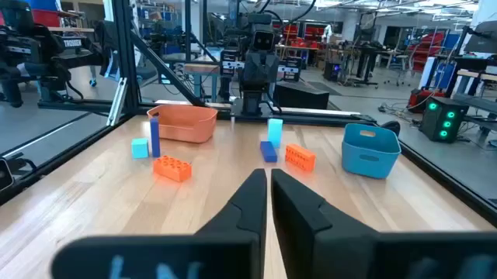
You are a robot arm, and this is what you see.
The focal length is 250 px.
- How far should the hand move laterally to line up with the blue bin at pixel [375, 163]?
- Right 224 mm.
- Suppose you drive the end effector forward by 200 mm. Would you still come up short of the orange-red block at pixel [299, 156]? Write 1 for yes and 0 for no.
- 1
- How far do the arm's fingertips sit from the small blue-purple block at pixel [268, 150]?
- 425 mm.
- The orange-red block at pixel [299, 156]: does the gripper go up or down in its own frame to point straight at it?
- Down.
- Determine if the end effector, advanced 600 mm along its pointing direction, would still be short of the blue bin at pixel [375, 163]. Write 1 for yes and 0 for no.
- 0
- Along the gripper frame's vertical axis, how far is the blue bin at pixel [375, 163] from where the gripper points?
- Down 151 mm.
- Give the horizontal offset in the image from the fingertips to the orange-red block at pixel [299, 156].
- Right 90 mm.
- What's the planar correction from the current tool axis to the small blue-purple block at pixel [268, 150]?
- Right 33 mm, down 158 mm.
